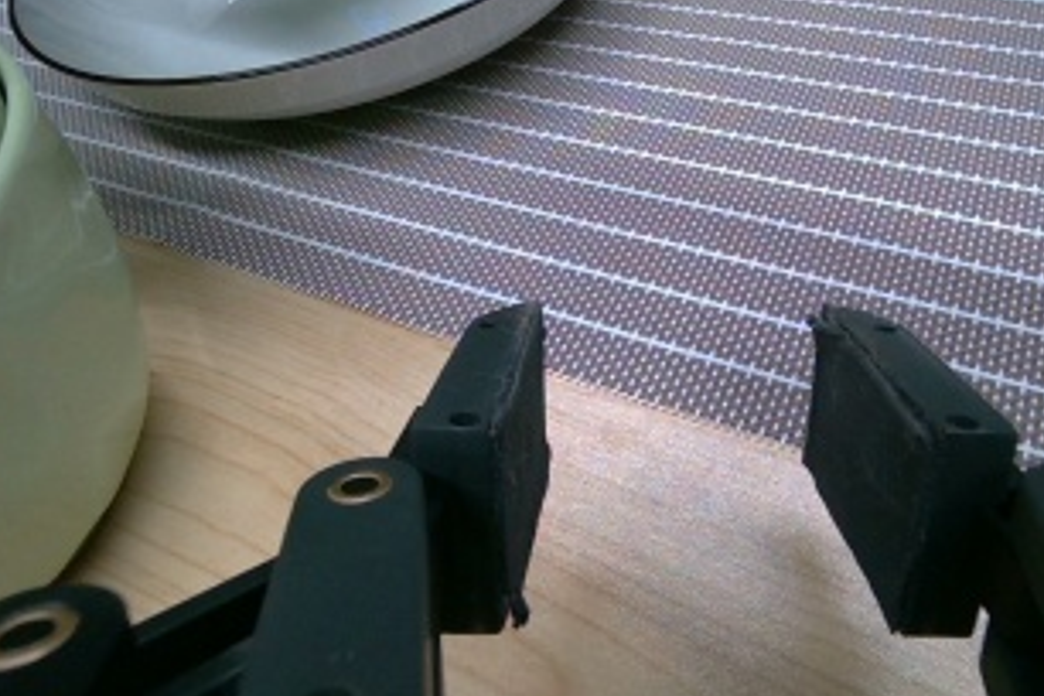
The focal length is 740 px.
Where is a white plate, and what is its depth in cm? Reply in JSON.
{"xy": [216, 25], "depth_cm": 23.1}
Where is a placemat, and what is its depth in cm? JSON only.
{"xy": [916, 127], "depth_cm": 17.2}
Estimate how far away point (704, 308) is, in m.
0.148
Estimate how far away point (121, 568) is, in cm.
12.8
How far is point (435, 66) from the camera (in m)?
0.176
